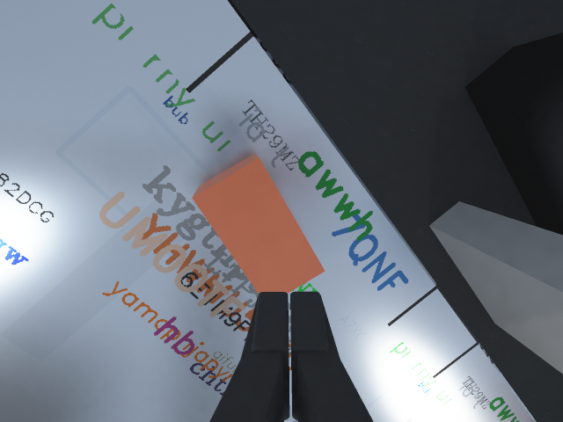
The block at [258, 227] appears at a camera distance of 0.160 m.
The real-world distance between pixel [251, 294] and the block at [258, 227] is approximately 0.067 m.
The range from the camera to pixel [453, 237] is 1.081 m.
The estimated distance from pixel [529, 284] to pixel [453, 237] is 0.275 m.
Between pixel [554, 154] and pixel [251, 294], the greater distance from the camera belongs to pixel [554, 154].
